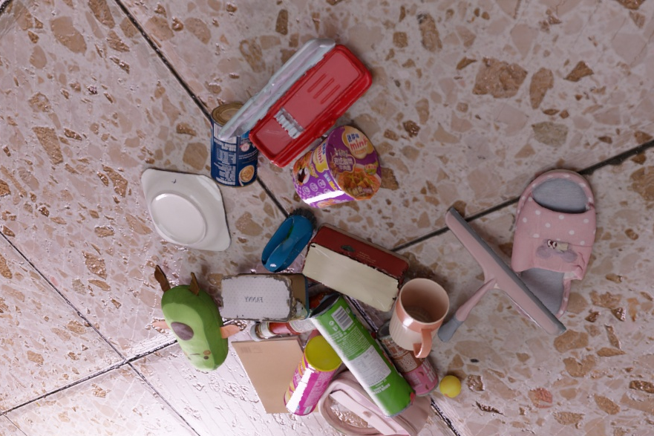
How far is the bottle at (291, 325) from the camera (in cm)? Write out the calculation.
Opposite edges: (249, 332), (328, 295)
Actual size parallel to the image plane ≈ 16.2 cm
Size in the image = √((328 − 249)² + (332 − 295)²) = 87 px
Focal length ≈ 680 px
Distance from the camera = focal length × actual size ÷ size in the image = 680 × 16.2 ÷ 87 = 126.6 cm
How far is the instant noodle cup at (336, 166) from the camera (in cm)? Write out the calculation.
Opposite edges: (292, 167), (381, 167)
Actual size parallel to the image plane ≈ 13.2 cm
Size in the image = 381 − 292 = 89 px
Distance from the camera = focal length × actual size ÷ size in the image = 680 × 13.2 ÷ 89 = 100.9 cm
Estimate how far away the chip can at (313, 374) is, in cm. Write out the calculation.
Opposite edges: (328, 343), (292, 414)
Actual size parallel to the image plane ≈ 15.2 cm
Size in the image = √((328 − 292)² + (414 − 343)²) = 80 px
Distance from the camera = focal length × actual size ÷ size in the image = 680 × 15.2 ÷ 80 = 129.2 cm
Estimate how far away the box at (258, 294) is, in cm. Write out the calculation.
Opposite edges: (221, 296), (307, 296)
Actual size parallel to the image plane ≈ 15.6 cm
Size in the image = 307 − 221 = 86 px
Distance from the camera = focal length × actual size ÷ size in the image = 680 × 15.6 ÷ 86 = 123.3 cm
